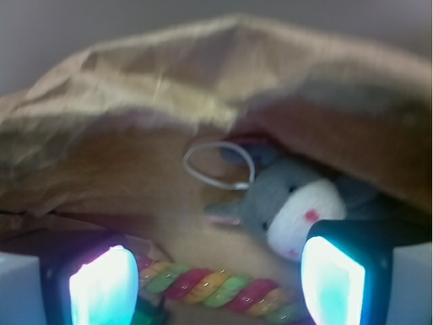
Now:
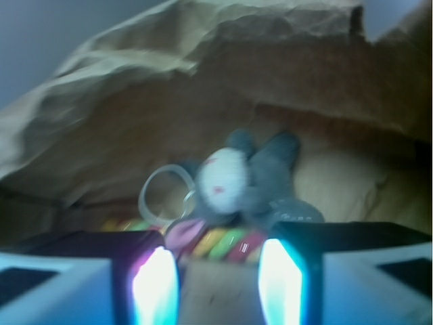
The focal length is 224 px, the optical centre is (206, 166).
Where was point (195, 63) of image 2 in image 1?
[236, 111]
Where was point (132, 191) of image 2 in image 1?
[116, 210]
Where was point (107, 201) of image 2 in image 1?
[86, 214]
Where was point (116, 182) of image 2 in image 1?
[99, 196]
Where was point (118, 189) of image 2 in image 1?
[101, 204]
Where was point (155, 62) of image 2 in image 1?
[178, 104]
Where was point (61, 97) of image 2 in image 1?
[23, 135]
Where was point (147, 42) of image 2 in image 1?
[172, 70]
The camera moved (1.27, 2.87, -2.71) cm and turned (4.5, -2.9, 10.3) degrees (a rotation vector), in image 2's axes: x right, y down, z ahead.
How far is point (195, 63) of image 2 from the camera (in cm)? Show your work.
Match in image 1: (236, 111)
Lens distortion: small
Corrected for the turn = (236, 111) rotated by (-4.5, 2.9, -10.3) degrees = (238, 124)
Parallax in y = 124 − 63 = 61 px
Pixels from centre = 124 − 166 = -42 px
Depth = (focal length × move down − pixels from centre × move ahead) / parallax = (224 × 2.87 − (-42) × (-2.71)) / 61 = (642.88 − 113.82) / 61 = 529.06 / 61 = 8.7 cm
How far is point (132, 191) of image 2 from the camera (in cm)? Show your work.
Match in image 1: (116, 210)
Lens distortion: small
Corrected for the turn = (116, 210) rotated by (-4.5, 2.9, -10.3) degrees = (138, 242)
Parallax in y = 242 − 191 = 51 px
Pixels from centre = 242 − 166 = 76 px
Depth = (focal length × move down − pixels from centre × move ahead) / parallax = (224 × 2.87 − 76 × (-2.71)) / 51 = (642.88 − (-205.96)) / 51 = 848.84 / 51 = 16.6 cm
